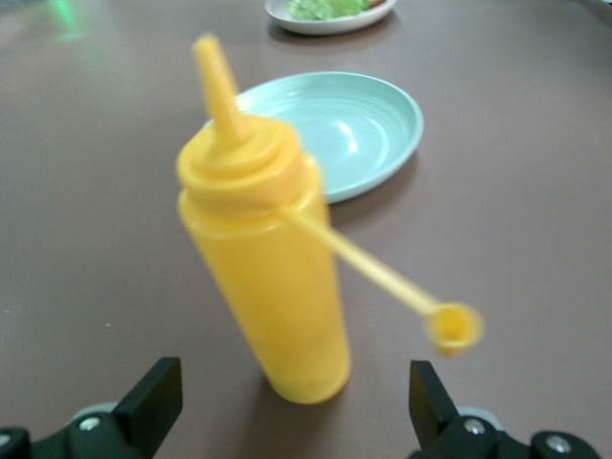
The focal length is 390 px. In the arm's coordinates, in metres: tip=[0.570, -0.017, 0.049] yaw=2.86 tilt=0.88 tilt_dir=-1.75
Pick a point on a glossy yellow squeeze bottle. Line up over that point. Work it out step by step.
Glossy yellow squeeze bottle: pixel (245, 169)
Going straight down, the gripper lands at: (318, 414)
Offset right in the picture ≈ 0.001 m
Offset up in the picture ≈ 0.014 m
Picture right, in the arm's axes = (cos(yaw), sin(yaw)) = (cos(2.86), sin(2.86)) = (-0.961, 0.278)
Picture up, in the arm's axes = (-sin(yaw), cos(yaw)) = (-0.278, -0.961)
Move = offset right * picture right + offset up * picture up = 0.001 * (-0.961, 0.278) + 0.014 * (-0.278, -0.961) = (-0.005, -0.013) m
Target = tip + move = (0.570, -0.017) + (-0.005, -0.013) = (0.565, -0.030) m
Length of the move = sqrt((-0.005)^2 + (-0.013)^2) = 0.014 m
Already lined up (within 0.02 m)? 0.014 < 0.02, so yes
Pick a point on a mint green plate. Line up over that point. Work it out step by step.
Mint green plate: pixel (359, 124)
Going straight down, the gripper lands at: (318, 414)
Offset right in the picture ≈ 0.041 m
Offset up in the picture ≈ 0.262 m
Picture right, in the arm's axes = (cos(yaw), sin(yaw)) = (cos(2.86), sin(2.86)) = (-0.961, 0.278)
Picture up, in the arm's axes = (-sin(yaw), cos(yaw)) = (-0.278, -0.961)
Move = offset right * picture right + offset up * picture up = 0.041 * (-0.961, 0.278) + 0.262 * (-0.278, -0.961) = (-0.112, -0.240) m
Target = tip + move = (0.570, -0.017) + (-0.112, -0.240) = (0.458, -0.257) m
Length of the move = sqrt((-0.112)^2 + (-0.240)^2) = 0.265 m
Already lined up (within 0.02 m)? 0.265 >= 0.02, so no
